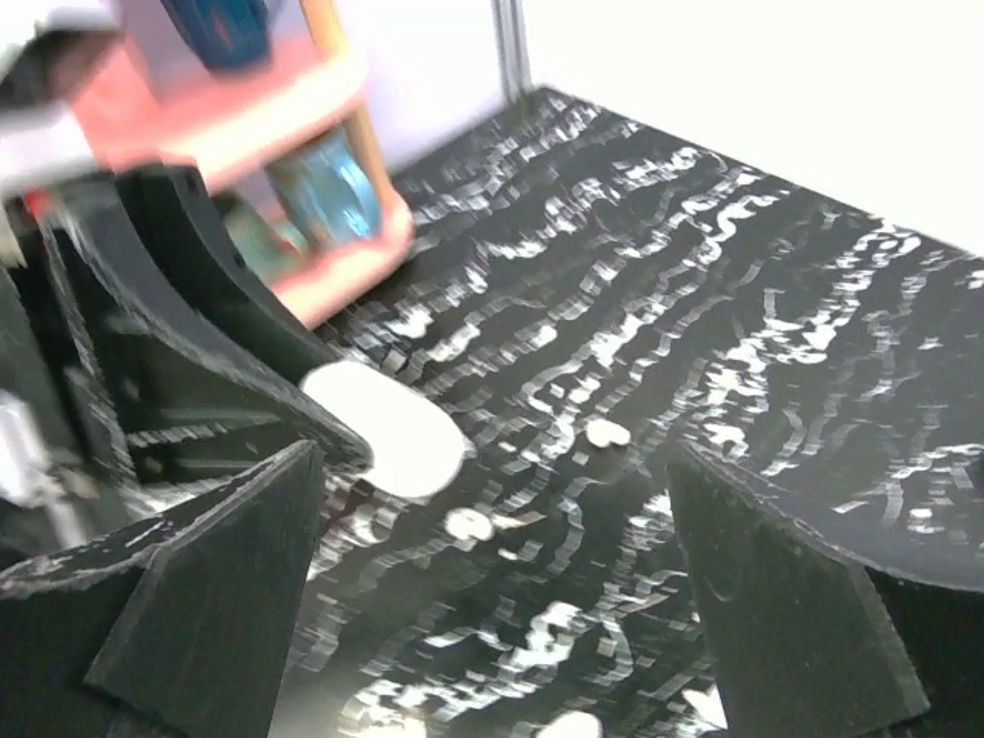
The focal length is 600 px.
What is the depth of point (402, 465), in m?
0.222
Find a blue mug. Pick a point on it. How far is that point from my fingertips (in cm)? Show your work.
Where the fingertips would meet: pixel (490, 454), depth: about 14.9 cm
Blue mug: pixel (326, 192), depth: about 56.2 cm
Ahead = object depth - fingertip depth = 56.2 - 14.9 = 41.3 cm
Right of the fingertips: about -15.8 cm
Down from the fingertips: about -19.0 cm
Straight-line distance = sqrt(ahead^2 + right^2 + down^2) = sqrt(41.3^2 + (-15.8)^2 + (-19.0)^2) = 48.1 cm
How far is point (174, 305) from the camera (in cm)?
18.6
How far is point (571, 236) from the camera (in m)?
0.642
